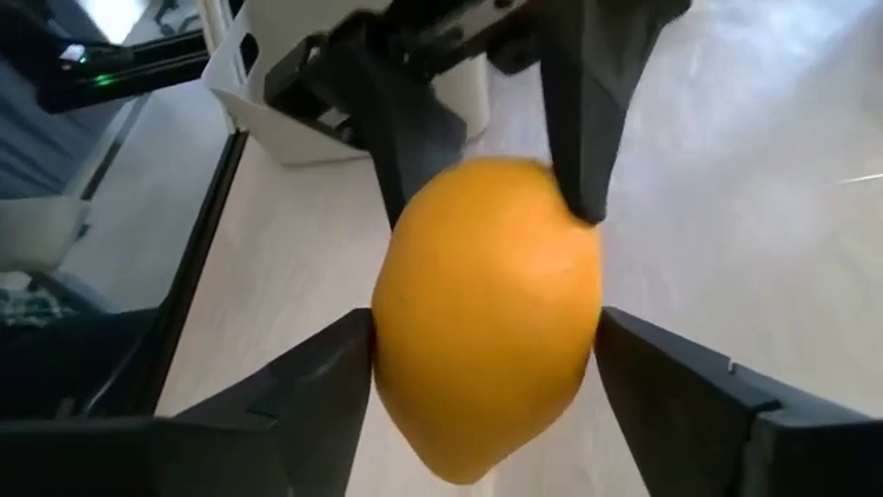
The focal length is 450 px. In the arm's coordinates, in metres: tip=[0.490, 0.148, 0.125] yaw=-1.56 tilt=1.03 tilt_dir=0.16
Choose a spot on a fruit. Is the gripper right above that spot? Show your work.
Fruit: at (486, 304)
Going straight down, the gripper lands at: (493, 324)
Offset right in the picture ≈ 0.002 m
Offset up in the picture ≈ -0.006 m, after correcting for the viewing angle (in raw pixels, the point is above the landing spot)
Picture right, in the arm's axes = (cos(yaw), sin(yaw)) = (cos(-1.56), sin(-1.56)) = (0.011, -1.000)
Picture up, in the arm's axes = (-sin(yaw), cos(yaw)) = (1.000, 0.011)
Move = offset right × picture right + offset up × picture up = 0.002 × (0.011, -1.000) + (-0.006) × (1.000, 0.011) = (-0.006, -0.002) m
Target = tip + move = (0.490, 0.148) + (-0.006, -0.002) = (0.484, 0.146) m
Length of the move = √((-0.006)² + (-0.002)²) = 0.006 m
Lined up (within 0.02 m)? 0.006 < 0.02, so yes
